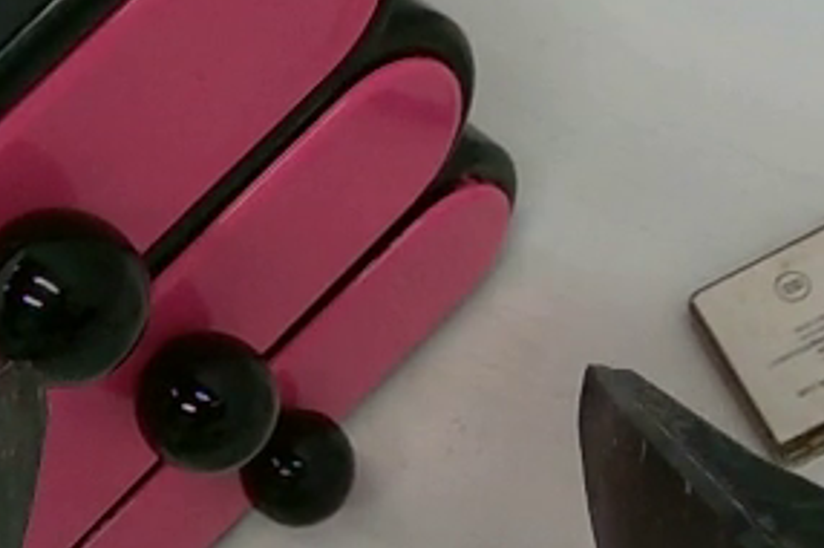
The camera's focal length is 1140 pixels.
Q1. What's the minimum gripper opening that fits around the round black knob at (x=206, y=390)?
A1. 2.9 cm

